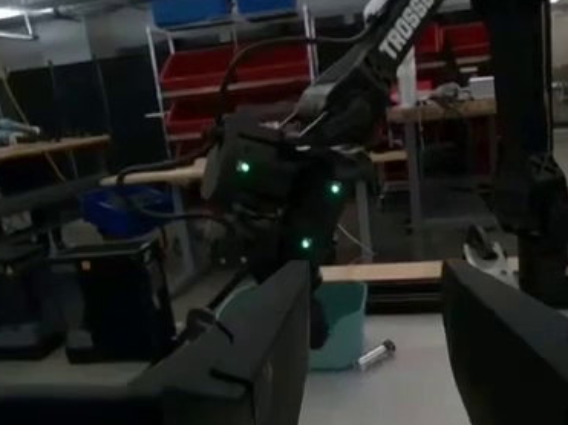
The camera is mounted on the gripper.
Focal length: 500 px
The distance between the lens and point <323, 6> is 4.339 meters.
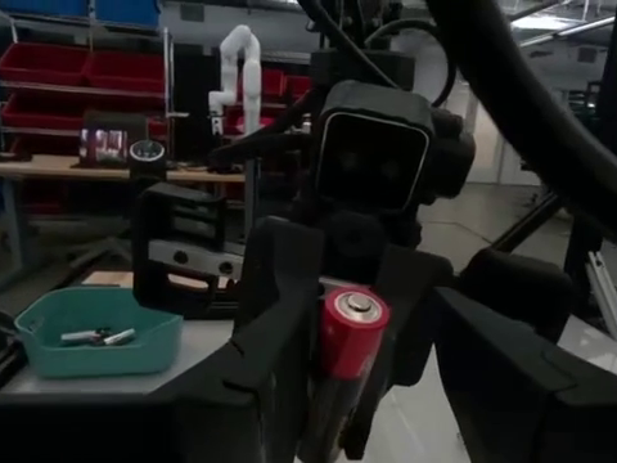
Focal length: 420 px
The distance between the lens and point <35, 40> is 3.214 meters.
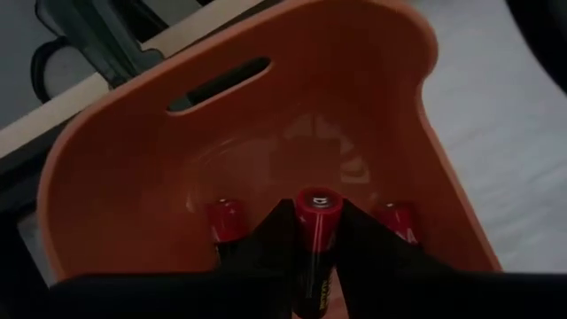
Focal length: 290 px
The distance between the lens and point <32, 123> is 0.123 meters.
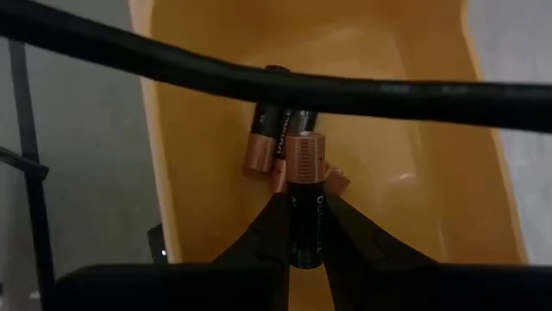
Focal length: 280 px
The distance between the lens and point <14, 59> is 1.159 meters.
